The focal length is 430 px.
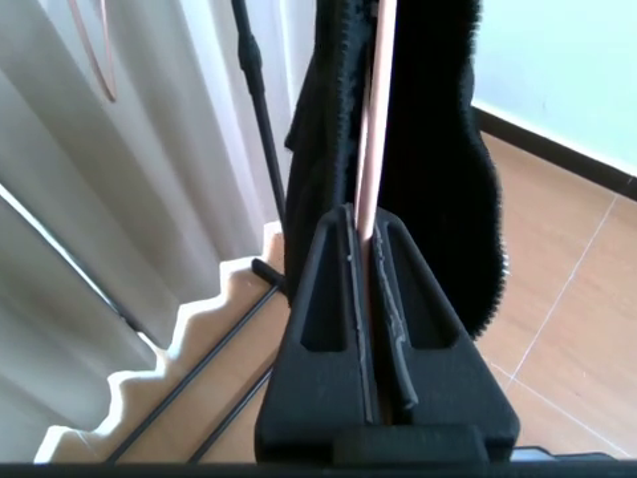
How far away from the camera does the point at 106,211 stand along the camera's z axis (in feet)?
2.941

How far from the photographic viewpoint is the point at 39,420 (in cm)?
103.6

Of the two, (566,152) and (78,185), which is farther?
(566,152)

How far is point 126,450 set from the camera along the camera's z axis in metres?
1.096

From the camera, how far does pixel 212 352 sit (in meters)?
1.228

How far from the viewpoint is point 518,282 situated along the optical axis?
130.5 centimetres

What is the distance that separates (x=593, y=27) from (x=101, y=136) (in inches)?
52.09

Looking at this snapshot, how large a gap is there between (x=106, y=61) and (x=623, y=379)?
1.386m

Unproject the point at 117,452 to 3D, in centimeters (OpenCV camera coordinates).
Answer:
(-50.8, 53.9, 109.2)

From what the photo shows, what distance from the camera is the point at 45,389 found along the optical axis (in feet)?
3.042

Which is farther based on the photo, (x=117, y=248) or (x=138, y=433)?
(x=138, y=433)

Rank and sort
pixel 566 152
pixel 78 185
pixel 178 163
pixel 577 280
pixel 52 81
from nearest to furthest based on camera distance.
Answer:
pixel 52 81
pixel 78 185
pixel 178 163
pixel 577 280
pixel 566 152

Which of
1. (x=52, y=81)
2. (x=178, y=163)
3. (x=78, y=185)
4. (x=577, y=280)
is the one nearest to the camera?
(x=52, y=81)

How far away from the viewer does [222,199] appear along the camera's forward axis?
112.1 cm

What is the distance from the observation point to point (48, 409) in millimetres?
962

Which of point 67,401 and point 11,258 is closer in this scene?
point 11,258

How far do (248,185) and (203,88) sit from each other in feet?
1.256

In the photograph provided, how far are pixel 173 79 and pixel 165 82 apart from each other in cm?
1.8

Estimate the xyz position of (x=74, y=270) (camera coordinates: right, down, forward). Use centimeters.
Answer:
(-46.7, 6.0, 83.4)

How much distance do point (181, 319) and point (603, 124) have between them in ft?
4.790

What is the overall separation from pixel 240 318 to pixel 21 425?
574 mm

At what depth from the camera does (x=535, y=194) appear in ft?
4.951

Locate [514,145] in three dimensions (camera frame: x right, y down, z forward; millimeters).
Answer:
(763, -366, 1661)
